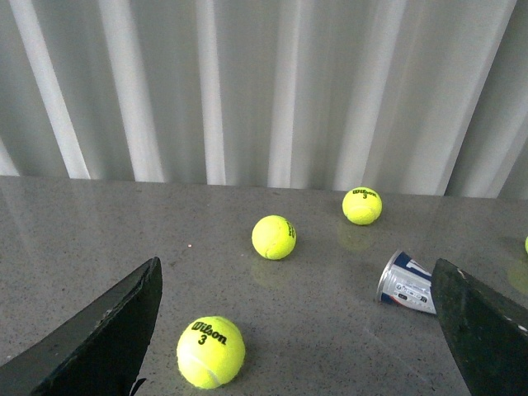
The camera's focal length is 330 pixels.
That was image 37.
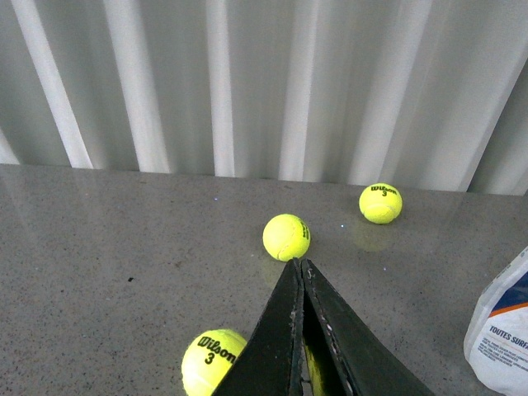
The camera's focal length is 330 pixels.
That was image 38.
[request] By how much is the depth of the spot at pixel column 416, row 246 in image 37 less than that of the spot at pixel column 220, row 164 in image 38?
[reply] 3.8in
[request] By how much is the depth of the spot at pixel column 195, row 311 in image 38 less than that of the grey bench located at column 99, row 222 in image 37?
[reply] 6.7in
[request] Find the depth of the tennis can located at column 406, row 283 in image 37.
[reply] 15.3in
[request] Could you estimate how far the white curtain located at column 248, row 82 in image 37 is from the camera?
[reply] 23.8in
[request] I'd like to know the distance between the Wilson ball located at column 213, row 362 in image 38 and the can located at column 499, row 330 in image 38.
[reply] 10.5in
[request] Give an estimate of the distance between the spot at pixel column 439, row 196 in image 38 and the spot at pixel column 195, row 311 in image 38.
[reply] 20.8in
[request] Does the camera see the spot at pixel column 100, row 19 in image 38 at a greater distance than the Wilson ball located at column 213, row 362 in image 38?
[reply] yes
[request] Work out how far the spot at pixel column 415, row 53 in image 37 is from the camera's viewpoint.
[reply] 22.7in
